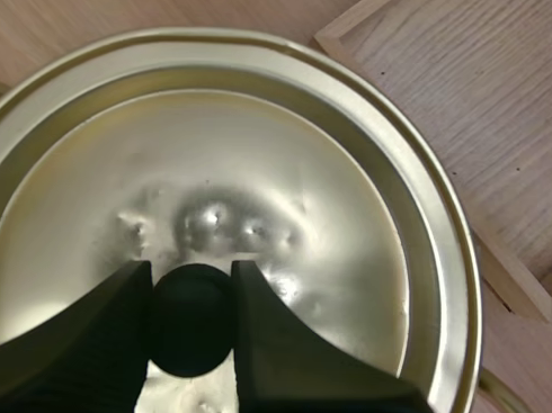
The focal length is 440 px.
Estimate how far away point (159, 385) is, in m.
0.13
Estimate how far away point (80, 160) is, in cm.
13.9
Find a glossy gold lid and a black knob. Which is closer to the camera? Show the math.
Glossy gold lid: at (210, 172), depth ≈ 13.9 cm
Black knob: at (192, 333), depth ≈ 11.3 cm
Comparison: 11.3 < 13.9
Closer: black knob
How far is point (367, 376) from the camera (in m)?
0.06
